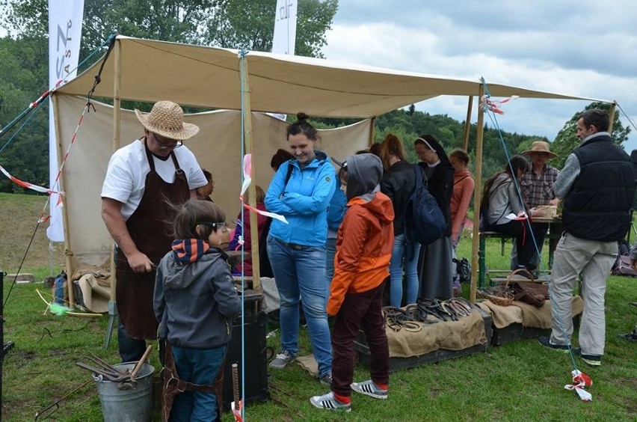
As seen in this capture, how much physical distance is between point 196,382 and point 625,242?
24.6 feet

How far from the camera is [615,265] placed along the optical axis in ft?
26.6

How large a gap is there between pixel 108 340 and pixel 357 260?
2241mm

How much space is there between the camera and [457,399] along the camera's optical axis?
3.43 meters

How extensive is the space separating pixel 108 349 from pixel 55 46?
3.43 metres

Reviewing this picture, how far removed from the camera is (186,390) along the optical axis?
96.3 inches

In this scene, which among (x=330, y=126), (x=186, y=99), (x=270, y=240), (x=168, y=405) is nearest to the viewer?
(x=168, y=405)

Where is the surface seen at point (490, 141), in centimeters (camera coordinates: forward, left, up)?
(1797, -597, 241)

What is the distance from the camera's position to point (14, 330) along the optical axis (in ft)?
14.6

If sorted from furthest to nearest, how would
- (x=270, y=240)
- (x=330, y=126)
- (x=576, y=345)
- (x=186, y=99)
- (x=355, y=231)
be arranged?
(x=330, y=126) > (x=186, y=99) > (x=576, y=345) > (x=270, y=240) > (x=355, y=231)

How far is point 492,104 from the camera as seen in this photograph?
13.4ft

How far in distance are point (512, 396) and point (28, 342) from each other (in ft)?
12.2

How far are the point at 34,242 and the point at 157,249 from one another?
10160 mm

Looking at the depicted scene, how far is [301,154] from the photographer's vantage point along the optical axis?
338 centimetres

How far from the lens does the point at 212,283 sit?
2.33 metres

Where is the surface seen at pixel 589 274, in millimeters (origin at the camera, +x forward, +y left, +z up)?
(4102, -2153, -502)

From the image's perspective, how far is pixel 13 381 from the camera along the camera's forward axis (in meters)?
3.43

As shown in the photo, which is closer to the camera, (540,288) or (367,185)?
(367,185)

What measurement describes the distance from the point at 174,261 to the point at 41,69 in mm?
23325

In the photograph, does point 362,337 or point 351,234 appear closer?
point 351,234

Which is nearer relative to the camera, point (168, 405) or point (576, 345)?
point (168, 405)

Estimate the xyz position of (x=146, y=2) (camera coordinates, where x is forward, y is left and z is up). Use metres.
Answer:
(20.34, 6.76, 8.20)

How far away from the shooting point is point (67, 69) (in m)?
5.46
